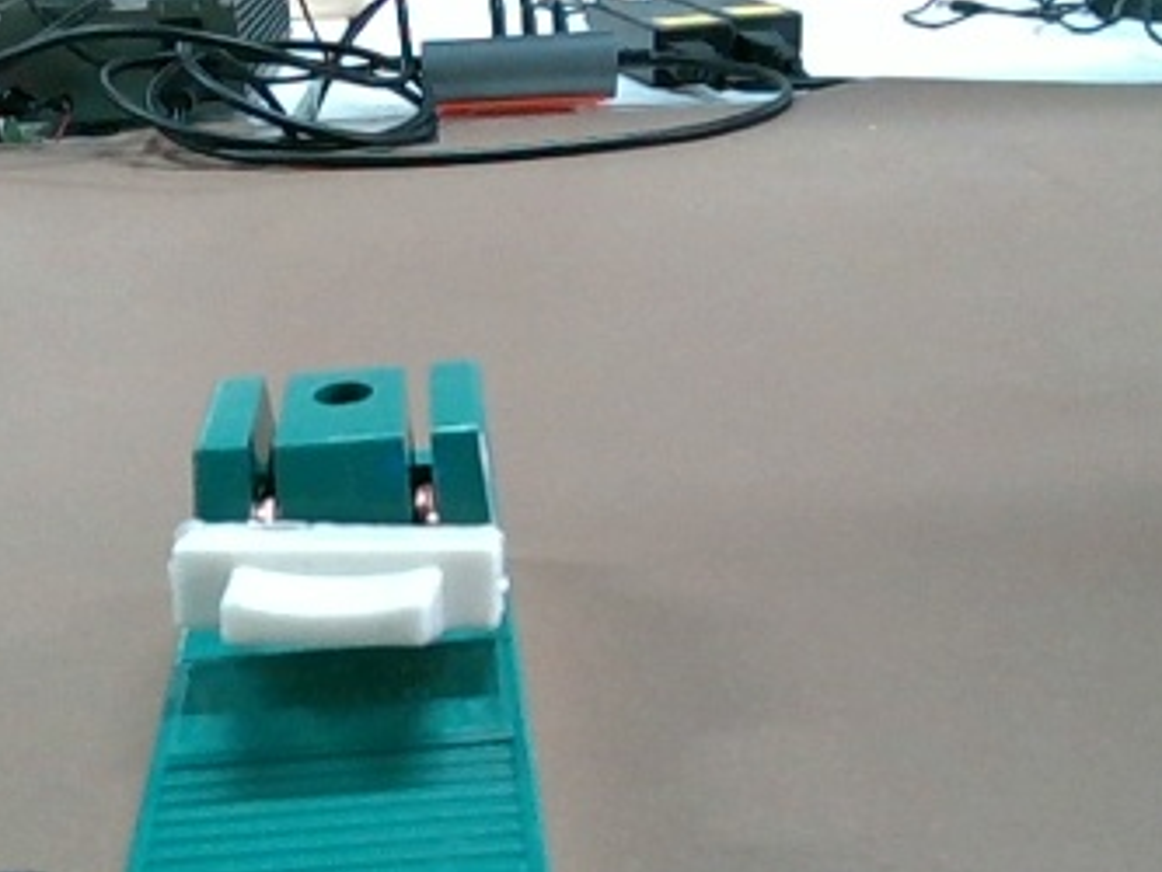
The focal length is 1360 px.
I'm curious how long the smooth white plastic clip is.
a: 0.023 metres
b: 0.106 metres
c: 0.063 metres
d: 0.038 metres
d
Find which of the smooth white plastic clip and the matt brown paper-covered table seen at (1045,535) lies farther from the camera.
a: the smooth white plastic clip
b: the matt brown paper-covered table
b
